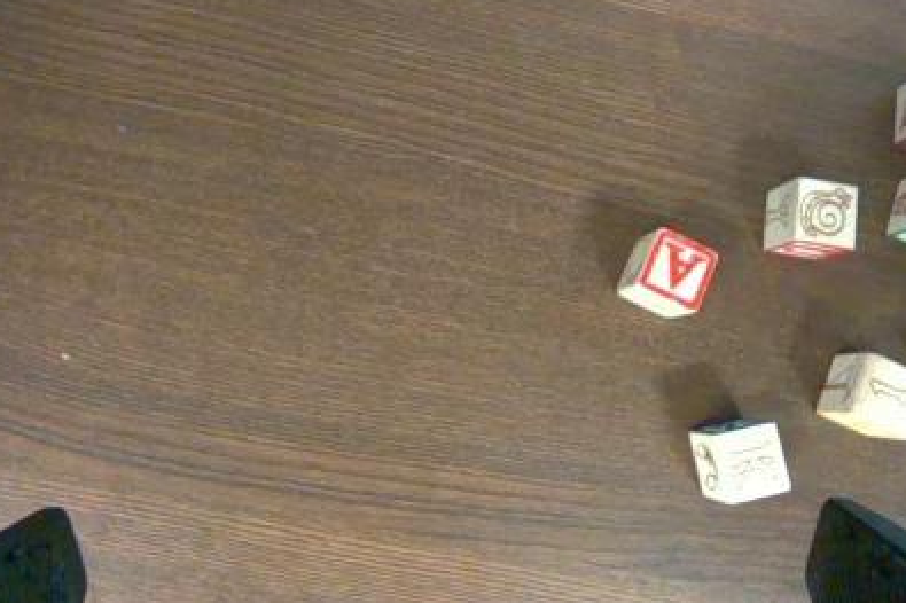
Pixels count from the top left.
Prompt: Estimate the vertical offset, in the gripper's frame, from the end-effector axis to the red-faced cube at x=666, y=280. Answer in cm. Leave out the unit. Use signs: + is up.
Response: -7.2

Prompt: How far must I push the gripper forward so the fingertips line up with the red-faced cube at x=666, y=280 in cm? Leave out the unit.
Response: 22.8

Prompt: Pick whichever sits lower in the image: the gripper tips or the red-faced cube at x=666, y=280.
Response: the gripper tips

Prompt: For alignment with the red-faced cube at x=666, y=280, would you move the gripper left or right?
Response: right

